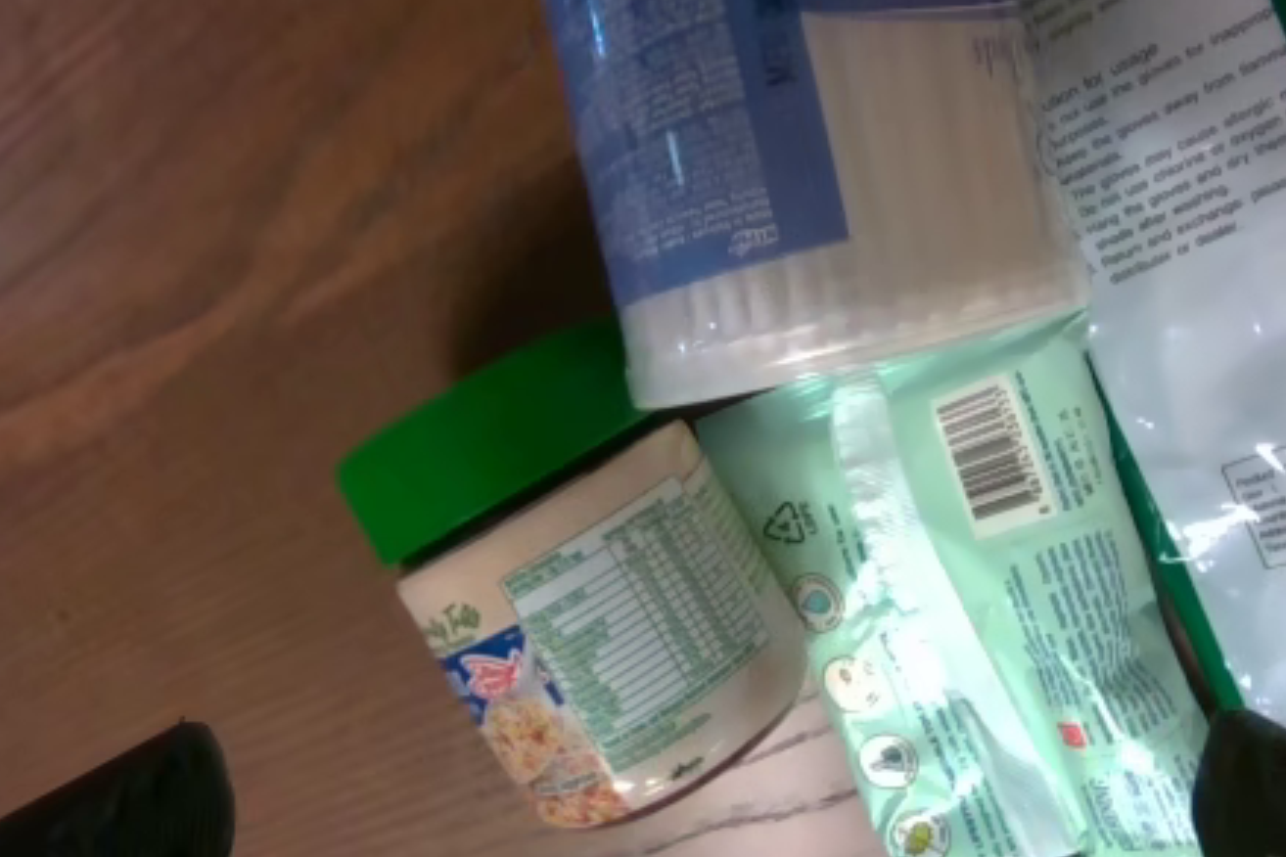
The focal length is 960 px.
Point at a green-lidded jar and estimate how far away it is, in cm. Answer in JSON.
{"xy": [591, 591], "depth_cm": 16.5}
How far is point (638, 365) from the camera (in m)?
0.15
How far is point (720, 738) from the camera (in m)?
0.17
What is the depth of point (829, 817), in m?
0.23
